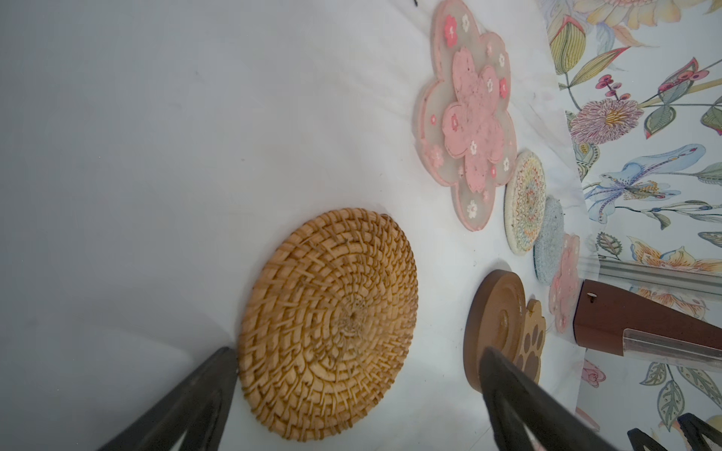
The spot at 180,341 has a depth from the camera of 8.6 cm.
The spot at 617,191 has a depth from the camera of 50.2 cm.
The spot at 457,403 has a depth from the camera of 21.4 cm.
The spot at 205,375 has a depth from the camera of 7.8 cm.
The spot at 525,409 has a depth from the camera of 7.0 cm.
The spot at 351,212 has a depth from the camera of 12.7 cm.
